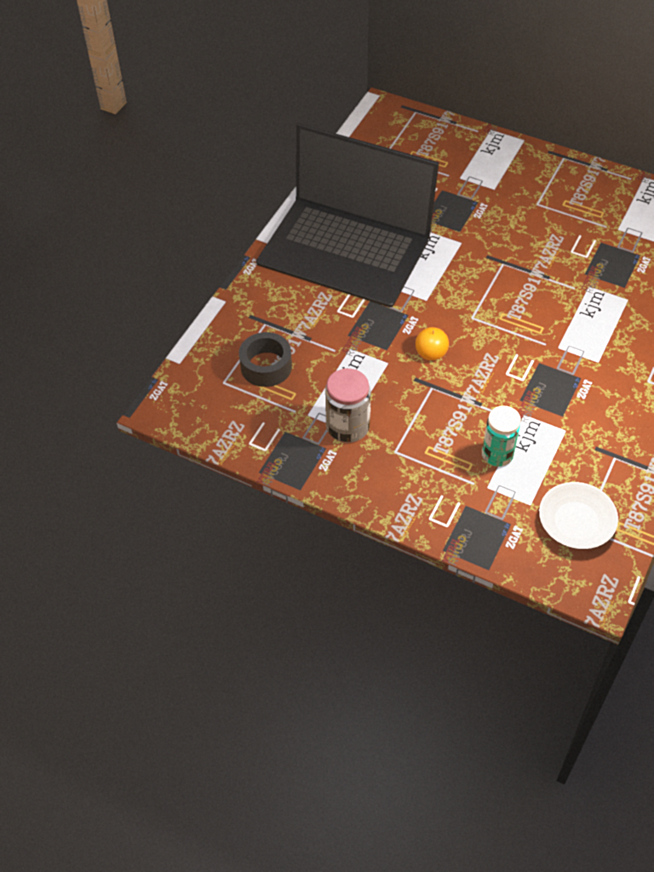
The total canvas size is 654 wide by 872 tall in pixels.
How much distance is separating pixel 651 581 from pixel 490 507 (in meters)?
0.402

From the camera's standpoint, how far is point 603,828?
98.98 inches

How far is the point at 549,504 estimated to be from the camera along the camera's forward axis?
2130 millimetres

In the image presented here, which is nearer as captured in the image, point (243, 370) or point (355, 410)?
point (355, 410)

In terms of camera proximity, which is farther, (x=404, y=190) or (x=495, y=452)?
(x=404, y=190)

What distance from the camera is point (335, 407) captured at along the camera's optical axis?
215.0 centimetres

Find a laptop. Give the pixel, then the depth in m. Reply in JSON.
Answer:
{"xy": [354, 216], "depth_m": 2.590}

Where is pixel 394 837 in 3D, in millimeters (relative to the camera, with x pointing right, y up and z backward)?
(151, -893, -2510)

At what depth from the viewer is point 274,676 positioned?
8.975 ft

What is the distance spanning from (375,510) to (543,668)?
2.776 feet

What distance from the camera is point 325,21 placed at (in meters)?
4.263

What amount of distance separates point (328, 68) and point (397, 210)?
178.5 centimetres

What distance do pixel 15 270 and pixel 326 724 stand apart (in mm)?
1773

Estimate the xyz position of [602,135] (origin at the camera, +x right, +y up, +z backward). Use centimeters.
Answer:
(65.0, 70.8, -266.2)

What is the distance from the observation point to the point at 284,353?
2310mm

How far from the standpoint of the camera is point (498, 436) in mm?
2116

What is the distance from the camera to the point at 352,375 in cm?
216.1

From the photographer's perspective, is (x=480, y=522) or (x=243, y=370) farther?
(x=243, y=370)
